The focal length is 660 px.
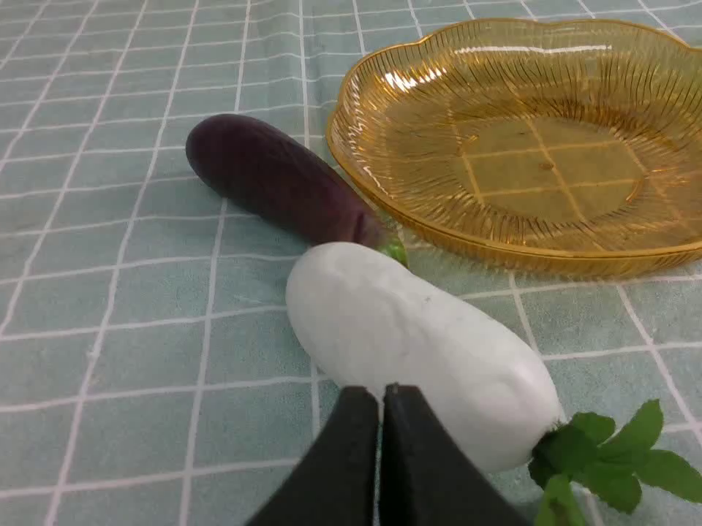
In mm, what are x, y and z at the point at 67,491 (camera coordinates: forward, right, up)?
(243, -103, -83)

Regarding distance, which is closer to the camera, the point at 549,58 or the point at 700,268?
the point at 700,268

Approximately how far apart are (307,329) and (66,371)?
11.6cm

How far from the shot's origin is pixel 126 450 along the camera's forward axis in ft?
0.835

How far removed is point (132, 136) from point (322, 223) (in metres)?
0.191

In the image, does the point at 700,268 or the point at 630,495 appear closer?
the point at 630,495

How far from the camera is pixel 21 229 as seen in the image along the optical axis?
364mm

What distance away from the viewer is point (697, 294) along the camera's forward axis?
299 millimetres

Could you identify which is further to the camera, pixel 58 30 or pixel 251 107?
pixel 58 30

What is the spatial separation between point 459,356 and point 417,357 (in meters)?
0.013

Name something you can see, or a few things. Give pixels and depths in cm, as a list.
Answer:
- purple eggplant (281,180): 32.0 cm
- white radish (422,351): 21.4 cm
- amber plate (570,139): 40.1 cm

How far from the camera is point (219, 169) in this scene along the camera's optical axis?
1.118ft

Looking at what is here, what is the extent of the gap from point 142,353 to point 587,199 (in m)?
0.240

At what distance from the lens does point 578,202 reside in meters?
0.354

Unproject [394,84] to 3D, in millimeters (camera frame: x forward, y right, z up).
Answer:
(417, 27, 113)

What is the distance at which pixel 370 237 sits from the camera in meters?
0.301

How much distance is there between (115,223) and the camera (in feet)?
1.193

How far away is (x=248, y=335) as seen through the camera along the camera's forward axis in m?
0.295
